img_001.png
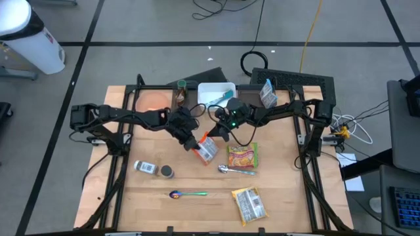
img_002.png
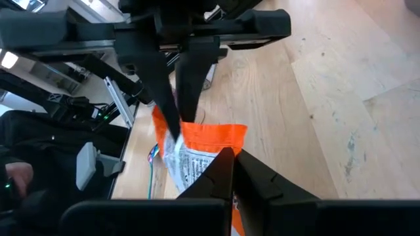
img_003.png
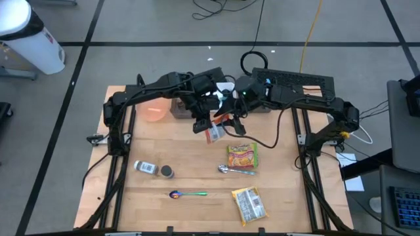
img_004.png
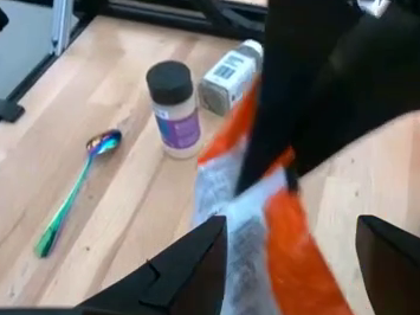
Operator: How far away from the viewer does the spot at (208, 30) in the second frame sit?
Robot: Approx. 15.0 cm.
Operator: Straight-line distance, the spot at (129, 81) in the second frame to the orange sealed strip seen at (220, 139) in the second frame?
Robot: Approx. 55.2 cm.
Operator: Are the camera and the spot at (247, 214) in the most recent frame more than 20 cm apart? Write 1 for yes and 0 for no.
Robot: 0
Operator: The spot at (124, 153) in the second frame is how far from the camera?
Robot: Approx. 51.1 cm.
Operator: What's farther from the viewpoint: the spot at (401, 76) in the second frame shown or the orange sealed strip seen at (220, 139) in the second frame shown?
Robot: The spot at (401, 76) in the second frame shown.
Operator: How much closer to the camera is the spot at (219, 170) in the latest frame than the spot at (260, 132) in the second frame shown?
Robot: 11.8 cm.
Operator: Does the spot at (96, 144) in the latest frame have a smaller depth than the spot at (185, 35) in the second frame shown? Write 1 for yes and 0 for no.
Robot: 0
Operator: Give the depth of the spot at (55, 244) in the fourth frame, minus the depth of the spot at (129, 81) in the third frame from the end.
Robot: -18.7 cm.
